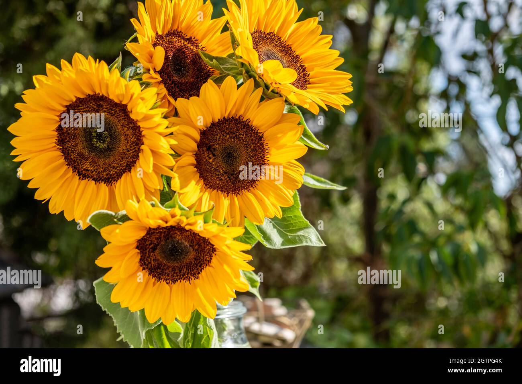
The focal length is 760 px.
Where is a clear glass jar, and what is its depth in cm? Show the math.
Pixel: (231, 325)
Opposite edges: (229, 303), (234, 347)
Apparent size = sqrt((234 - 229)^2 + (347 - 303)^2) = 44 px
Real size ≈ 4.8 cm
Distance = focal length * real size / apparent size = 760 * 4.8 / 44 = 82.9 cm
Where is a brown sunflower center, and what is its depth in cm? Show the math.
Pixel: (98, 138)
Opposite edges: (76, 100), (120, 178)
Apparent size = sqrt((120 - 76)^2 + (178 - 100)^2) = 90 px
Real size ≈ 7.5 cm
Distance = focal length * real size / apparent size = 760 * 7.5 / 90 = 63.3 cm
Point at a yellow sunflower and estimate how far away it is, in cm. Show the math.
Pixel: (90, 139)
Opposite edges: (25, 90), (158, 191)
Apparent size = sqrt((158 - 25)^2 + (191 - 90)^2) = 167 px
Real size ≈ 13.8 cm
Distance = focal length * real size / apparent size = 760 * 13.8 / 167 = 62.8 cm
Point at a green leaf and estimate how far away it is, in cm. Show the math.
Pixel: (286, 229)
Opposite edges: (248, 229), (315, 229)
Apparent size = 315 - 248 = 67 px
Real size ≈ 6.2 cm
Distance = focal length * real size / apparent size = 760 * 6.2 / 67 = 70.3 cm
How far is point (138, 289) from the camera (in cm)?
65.1
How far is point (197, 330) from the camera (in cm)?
71.5
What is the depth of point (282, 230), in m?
0.711
